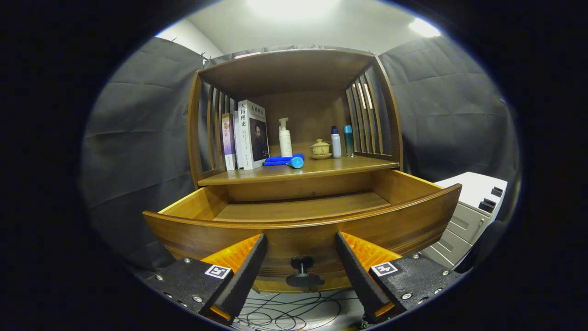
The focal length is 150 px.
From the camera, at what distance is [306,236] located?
0.487 feet

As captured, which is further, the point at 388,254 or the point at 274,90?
the point at 274,90

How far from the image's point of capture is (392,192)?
1.079ft

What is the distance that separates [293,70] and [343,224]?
0.521 m

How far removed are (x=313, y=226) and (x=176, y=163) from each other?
99.2cm

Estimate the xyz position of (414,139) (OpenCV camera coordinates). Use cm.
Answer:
(88.3, -27.3, 85.4)

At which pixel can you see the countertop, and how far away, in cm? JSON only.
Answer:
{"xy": [321, 169], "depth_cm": 34.5}

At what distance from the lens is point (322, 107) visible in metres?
0.633

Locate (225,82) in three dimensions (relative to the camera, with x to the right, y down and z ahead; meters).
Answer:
(-0.255, -0.362, 0.401)

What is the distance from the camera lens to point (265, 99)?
0.620m

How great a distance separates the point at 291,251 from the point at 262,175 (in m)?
0.237

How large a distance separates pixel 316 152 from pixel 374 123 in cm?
24.5

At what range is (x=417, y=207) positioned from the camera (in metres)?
0.146

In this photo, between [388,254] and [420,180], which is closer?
[388,254]

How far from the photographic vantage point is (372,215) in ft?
0.481

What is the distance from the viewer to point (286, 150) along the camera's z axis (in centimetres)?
56.5

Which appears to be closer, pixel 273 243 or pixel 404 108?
pixel 273 243

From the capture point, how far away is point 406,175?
0.263 metres
